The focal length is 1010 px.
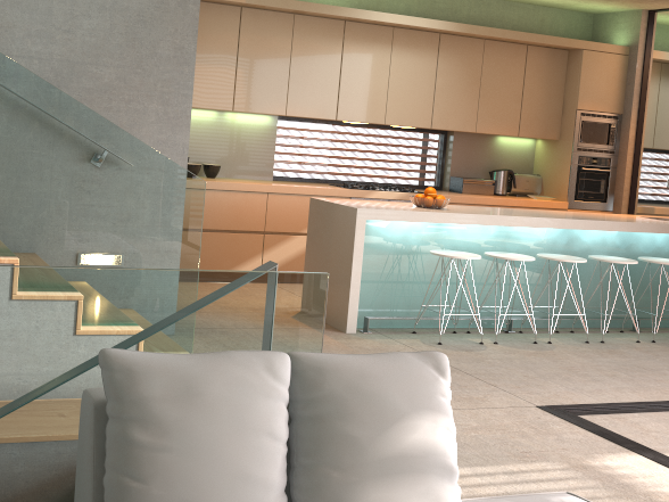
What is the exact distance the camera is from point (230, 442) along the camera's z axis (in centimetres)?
236

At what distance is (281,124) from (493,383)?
442 centimetres

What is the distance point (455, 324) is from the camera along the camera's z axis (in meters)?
7.65

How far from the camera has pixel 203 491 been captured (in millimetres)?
2320

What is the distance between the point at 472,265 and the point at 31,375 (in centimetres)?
536

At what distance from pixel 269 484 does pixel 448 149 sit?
8.46m

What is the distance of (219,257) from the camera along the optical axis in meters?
8.92

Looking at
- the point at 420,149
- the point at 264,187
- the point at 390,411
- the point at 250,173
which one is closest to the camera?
the point at 390,411

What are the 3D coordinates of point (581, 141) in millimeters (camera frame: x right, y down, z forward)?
(2555, -1137, 10509)

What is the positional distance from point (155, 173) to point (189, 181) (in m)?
0.19

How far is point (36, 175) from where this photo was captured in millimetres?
4838

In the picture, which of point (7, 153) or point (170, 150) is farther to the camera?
point (170, 150)

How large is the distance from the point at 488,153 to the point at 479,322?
3.27 meters

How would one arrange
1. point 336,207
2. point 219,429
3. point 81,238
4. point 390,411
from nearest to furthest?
1. point 219,429
2. point 390,411
3. point 81,238
4. point 336,207

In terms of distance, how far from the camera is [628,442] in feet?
17.1

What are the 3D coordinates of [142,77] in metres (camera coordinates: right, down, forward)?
(-1.23, -1.11, 6.33)

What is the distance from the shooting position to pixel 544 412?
5.63 metres

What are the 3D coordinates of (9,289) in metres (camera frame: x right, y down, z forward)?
(-0.91, 0.11, 2.79)

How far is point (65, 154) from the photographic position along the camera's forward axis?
4882mm

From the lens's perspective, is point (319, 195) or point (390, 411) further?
point (319, 195)

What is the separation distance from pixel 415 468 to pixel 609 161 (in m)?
8.70

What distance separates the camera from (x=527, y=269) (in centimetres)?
808

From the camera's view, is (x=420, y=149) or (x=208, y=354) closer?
(x=208, y=354)
